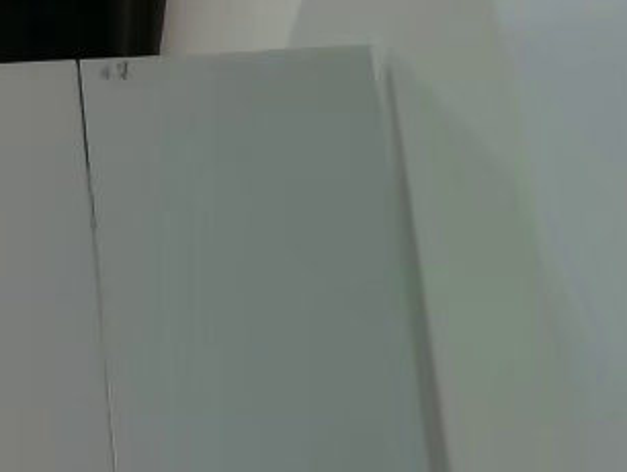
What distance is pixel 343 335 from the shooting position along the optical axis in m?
1.416

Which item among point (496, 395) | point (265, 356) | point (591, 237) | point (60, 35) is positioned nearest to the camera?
point (591, 237)

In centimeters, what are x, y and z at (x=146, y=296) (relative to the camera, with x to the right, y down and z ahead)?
(-19.3, 7.0, 144.9)

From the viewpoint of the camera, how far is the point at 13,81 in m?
1.538

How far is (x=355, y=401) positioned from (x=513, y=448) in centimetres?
32.7

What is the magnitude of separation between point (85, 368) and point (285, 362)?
0.228m

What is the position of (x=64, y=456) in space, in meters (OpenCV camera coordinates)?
(-0.278, 0.247, 1.402)

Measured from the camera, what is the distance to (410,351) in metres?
1.405

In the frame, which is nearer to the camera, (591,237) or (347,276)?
(591,237)

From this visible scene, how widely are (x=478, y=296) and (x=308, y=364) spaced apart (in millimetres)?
312

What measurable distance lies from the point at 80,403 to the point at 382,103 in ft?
1.625

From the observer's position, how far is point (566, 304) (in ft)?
3.153

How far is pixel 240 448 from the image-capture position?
1.389 meters

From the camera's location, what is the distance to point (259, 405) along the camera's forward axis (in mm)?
1401

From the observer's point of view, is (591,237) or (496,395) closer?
(591,237)

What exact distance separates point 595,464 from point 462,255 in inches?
12.66

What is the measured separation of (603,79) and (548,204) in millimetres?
138

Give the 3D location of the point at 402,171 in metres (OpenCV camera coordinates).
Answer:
(0.100, -0.073, 1.398)

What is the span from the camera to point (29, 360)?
143.6 cm

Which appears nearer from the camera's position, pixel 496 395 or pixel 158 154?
pixel 496 395

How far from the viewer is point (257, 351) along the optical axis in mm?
1420

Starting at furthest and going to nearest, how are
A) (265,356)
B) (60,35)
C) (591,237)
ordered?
(60,35)
(265,356)
(591,237)

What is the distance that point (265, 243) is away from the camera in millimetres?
1458
